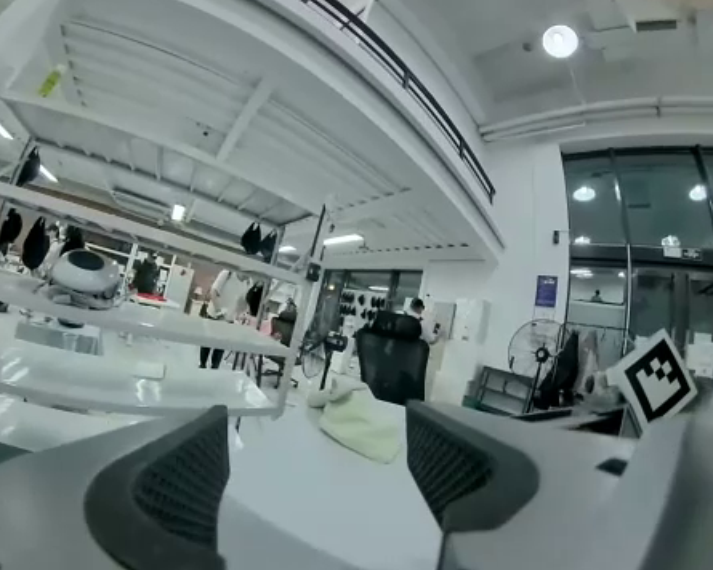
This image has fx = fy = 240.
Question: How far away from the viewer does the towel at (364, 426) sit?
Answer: The camera sees the towel at (364, 426) at a depth of 0.48 metres.

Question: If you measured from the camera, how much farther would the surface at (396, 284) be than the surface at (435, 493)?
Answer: With the surface at (435, 493) set to zero depth, the surface at (396, 284) sits at 5.02 metres.

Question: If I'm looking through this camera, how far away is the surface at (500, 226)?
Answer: The surface at (500, 226) is at a depth of 3.42 metres.

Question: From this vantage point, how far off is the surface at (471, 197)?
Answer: The surface at (471, 197) is at a depth of 2.61 metres.

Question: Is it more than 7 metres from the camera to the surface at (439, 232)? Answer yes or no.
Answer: no

